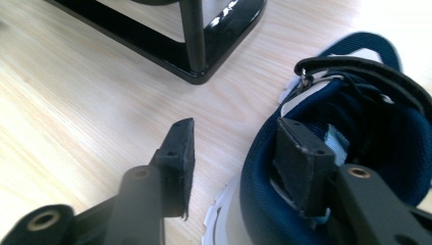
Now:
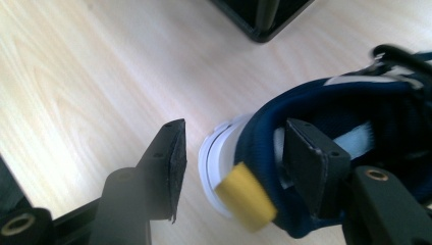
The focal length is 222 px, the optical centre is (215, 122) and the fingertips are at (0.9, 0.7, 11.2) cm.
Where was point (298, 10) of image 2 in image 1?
[226, 52]
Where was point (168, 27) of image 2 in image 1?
[109, 85]
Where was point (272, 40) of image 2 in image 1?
[210, 79]
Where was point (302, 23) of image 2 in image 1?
[233, 62]
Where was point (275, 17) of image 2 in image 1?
[206, 60]
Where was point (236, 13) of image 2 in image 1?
[171, 64]
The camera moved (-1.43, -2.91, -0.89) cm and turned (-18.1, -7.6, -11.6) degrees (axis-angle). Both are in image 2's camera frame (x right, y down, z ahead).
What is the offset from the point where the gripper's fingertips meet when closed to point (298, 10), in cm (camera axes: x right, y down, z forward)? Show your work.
Same point in image 1: (226, 52)
Lens distortion: small
With the camera's turn undone = (226, 52) rotated by (18.1, 7.6, 11.6) degrees = (285, -31)
Parallax in y = -31 - 10 = -41 px
Pixels from centre = -31 - 122 = -153 px
Depth = (focal length * move down - pixels from centre * move ahead) / parallax = (222 * (-2.91) - (-153) * (-0.89)) / (-41) = (-646.02 - 136.17) / (-41) = -782.19 / (-41) = 19.1 cm
Right of the camera = (x - centre x) * depth / focal length = (298 - 215) * 19.1 / 222 = 7.1 cm
Down from the camera = (y - centre y) * depth / focal length = (10 - 122) * 19.1 / 222 = -9.6 cm
Offset = (right, down, depth) - fingertips = (7.1, -9.6, 19.1) - (0.9, 0.7, 11.2) = (6.2, -10.3, 7.9) cm
Between the fingers? no
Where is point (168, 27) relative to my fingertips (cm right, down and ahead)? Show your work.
Same point in image 1: (109, 85)
Lens distortion: small
With the camera's turn undone = (109, 85) rotated by (18.1, 7.6, 11.6) degrees = (150, -9)
Parallax in y = -9 - 27 = -36 px
Pixels from centre = -9 - 122 = -131 px
Depth = (focal length * move down - pixels from centre * move ahead) / parallax = (222 * (-2.91) - (-131) * (-0.89)) / (-36) = (-646.02 - 116.59) / (-36) = -762.61 / (-36) = 21.2 cm
Right of the camera = (x - centre x) * depth / focal length = (168 - 215) * 21.2 / 222 = -4.5 cm
Down from the camera = (y - centre y) * depth / focal length = (27 - 122) * 21.2 / 222 = -9.1 cm
Offset = (right, down, depth) - fingertips = (-4.5, -9.1, 21.2) - (0.9, 0.7, 11.2) = (-5.4, -9.8, 10.0) cm
Between the fingers? no
